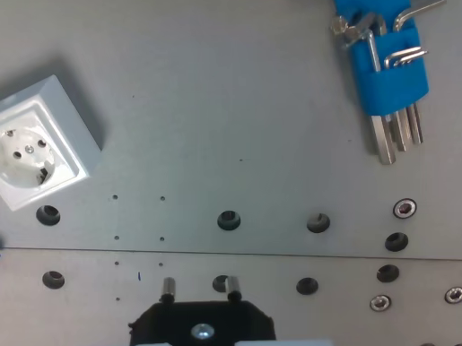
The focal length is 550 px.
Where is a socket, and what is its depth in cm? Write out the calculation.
Position in the image: (23, 140)
Edges: (3, 99), (57, 190)
Span in the image = sqrt((57 - 3)^2 + (190 - 99)^2) = 106 px
Physical span: about 7.1 cm
Depth = focal length * physical span / span in the image = 550 * 7.1 / 106 = 36.8 cm
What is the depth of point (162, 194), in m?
0.413
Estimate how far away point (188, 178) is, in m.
0.408
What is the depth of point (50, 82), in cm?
35.9
